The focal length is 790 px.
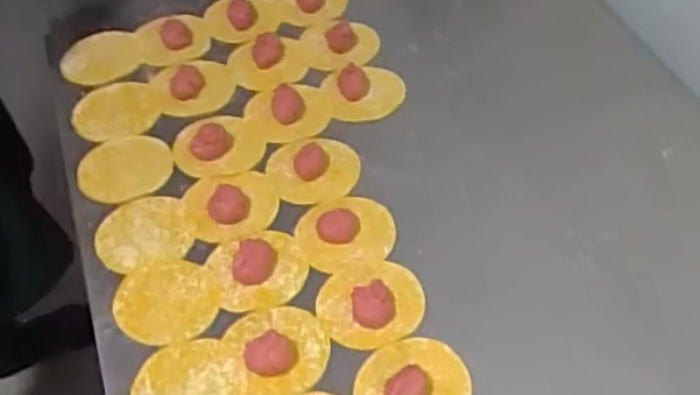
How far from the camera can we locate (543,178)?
716mm

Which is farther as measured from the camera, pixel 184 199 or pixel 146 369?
pixel 184 199

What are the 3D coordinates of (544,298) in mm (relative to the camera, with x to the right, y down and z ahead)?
(164, 86, 669)

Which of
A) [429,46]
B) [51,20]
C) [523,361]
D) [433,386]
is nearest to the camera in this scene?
[433,386]

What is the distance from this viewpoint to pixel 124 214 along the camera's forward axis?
2.360 ft

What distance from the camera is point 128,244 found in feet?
2.302

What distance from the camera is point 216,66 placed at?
2.778ft

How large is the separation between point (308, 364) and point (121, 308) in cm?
16.5

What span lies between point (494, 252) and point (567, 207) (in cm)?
7.4

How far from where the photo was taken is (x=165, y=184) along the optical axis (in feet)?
2.392

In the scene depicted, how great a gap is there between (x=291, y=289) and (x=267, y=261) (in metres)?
0.031

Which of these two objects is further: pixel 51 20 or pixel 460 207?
pixel 51 20

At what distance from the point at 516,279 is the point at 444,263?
0.206 feet

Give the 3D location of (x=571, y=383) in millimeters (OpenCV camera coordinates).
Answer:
(183, 154, 656)

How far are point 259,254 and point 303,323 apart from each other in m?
0.072

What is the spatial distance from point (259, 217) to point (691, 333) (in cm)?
37.5

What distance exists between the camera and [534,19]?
91.3 centimetres

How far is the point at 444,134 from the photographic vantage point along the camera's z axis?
775mm

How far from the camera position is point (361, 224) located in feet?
2.311

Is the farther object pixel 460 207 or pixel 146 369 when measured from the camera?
pixel 460 207

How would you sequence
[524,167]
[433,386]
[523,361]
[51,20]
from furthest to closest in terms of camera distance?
[51,20] → [524,167] → [523,361] → [433,386]

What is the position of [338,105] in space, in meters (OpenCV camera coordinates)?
(-0.012, -0.094, 0.809)

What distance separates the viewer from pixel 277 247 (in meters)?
0.695
